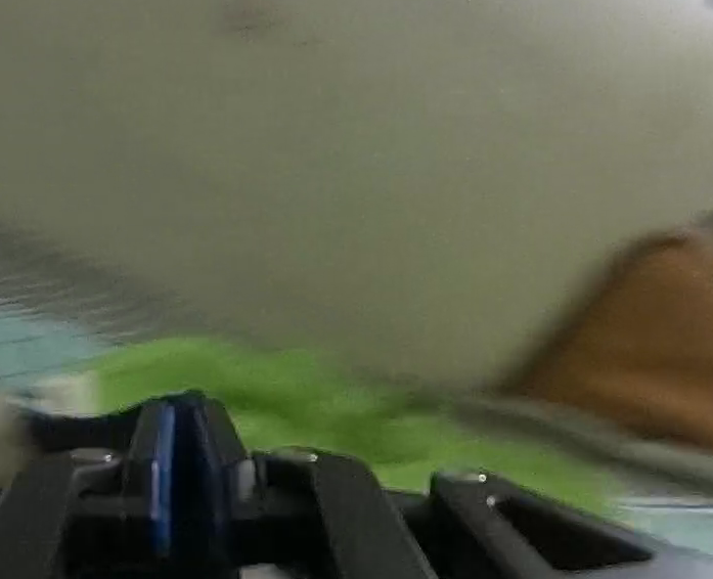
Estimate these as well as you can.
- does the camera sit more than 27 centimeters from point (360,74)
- Yes
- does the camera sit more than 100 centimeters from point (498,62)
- No
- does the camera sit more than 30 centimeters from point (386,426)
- Yes
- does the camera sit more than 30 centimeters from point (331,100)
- Yes
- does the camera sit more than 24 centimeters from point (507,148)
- Yes
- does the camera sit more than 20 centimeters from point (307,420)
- Yes
